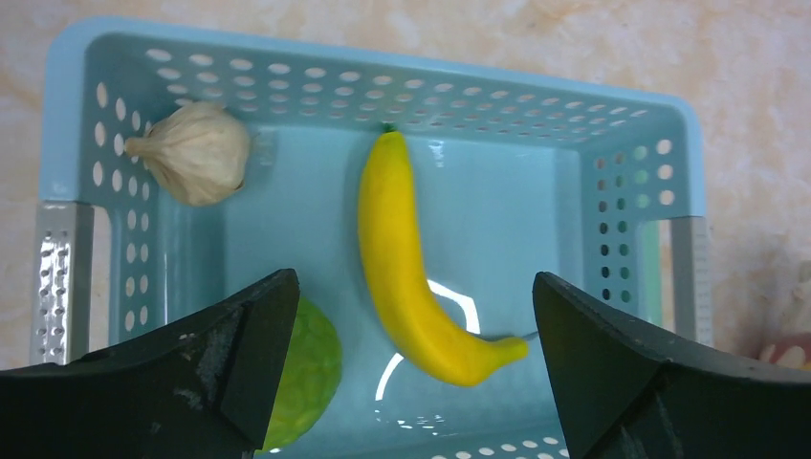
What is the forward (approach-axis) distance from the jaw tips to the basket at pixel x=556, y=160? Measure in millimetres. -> 146 millimetres
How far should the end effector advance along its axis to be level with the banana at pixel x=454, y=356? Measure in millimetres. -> 10 millimetres
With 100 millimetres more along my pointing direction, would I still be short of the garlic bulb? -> no
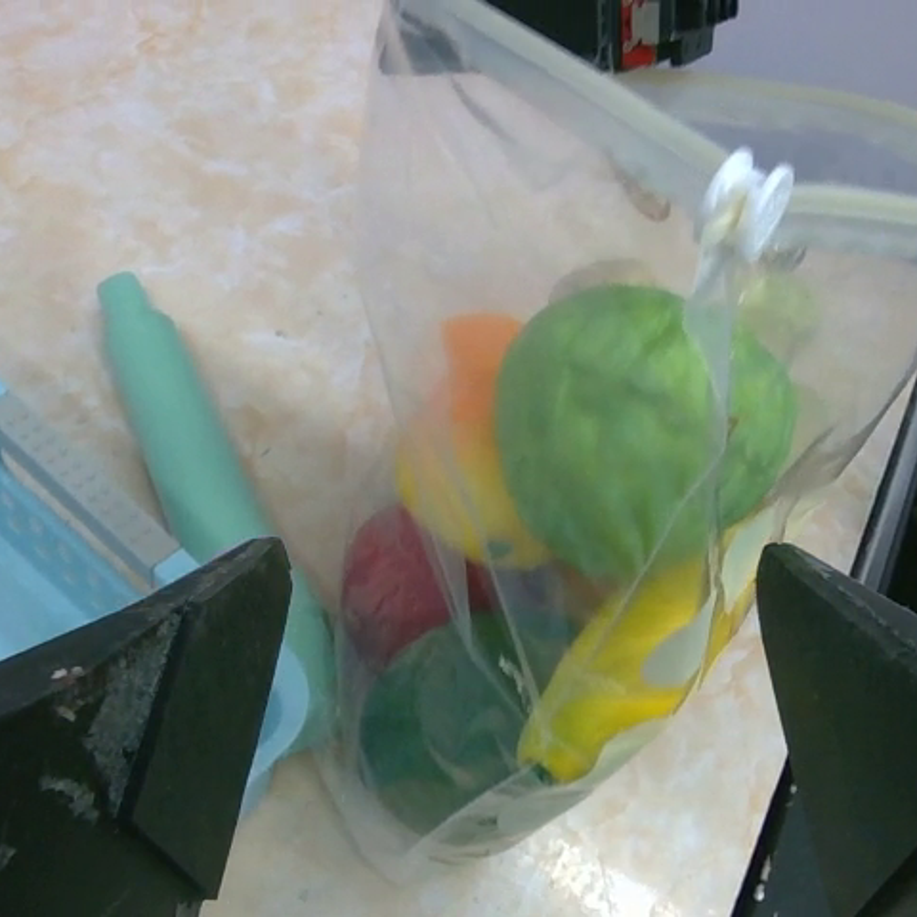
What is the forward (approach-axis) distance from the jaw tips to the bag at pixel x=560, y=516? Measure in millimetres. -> 24 millimetres
